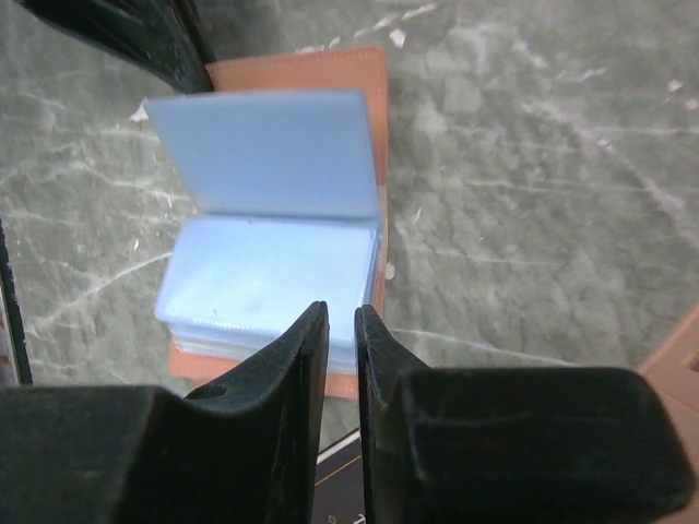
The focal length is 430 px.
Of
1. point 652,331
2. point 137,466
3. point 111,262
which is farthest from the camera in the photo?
point 111,262

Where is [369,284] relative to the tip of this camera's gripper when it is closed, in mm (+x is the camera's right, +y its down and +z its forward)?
(8, -6, 35)

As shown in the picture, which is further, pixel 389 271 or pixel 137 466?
pixel 389 271

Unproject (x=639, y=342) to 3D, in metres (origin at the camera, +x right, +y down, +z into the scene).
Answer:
(0.121, 0.036, 0.182)

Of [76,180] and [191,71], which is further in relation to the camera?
[76,180]

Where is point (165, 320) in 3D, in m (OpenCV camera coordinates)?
(-0.087, 0.028, 0.193)

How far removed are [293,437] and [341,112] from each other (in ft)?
0.397

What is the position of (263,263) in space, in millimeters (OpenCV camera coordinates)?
(-42, 2, 191)

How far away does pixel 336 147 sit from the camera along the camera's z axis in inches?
6.70

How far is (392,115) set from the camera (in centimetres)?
20.5

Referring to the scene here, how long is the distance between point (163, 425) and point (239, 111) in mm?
156

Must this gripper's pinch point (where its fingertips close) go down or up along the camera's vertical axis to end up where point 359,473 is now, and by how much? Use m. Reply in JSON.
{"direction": "down", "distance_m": 0.080}

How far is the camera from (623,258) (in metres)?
0.184

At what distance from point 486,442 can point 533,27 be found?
211 millimetres

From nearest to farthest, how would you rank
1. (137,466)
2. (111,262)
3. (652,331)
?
(137,466)
(652,331)
(111,262)

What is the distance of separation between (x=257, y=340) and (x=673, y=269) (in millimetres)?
180

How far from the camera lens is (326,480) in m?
0.196

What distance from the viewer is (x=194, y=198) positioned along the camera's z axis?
0.206 metres

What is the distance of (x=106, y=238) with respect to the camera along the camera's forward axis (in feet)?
0.791

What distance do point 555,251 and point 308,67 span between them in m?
0.144

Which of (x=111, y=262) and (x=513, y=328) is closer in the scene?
(x=513, y=328)

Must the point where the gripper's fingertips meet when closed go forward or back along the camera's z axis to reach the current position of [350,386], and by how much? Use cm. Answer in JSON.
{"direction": "forward", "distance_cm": 5.1}

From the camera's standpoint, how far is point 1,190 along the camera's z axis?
0.258 meters

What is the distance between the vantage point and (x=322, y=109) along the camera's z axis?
0.525 ft

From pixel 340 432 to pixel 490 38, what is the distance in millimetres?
200

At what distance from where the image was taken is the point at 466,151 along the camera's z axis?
198 mm

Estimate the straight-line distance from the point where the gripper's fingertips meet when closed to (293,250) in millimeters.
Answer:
53
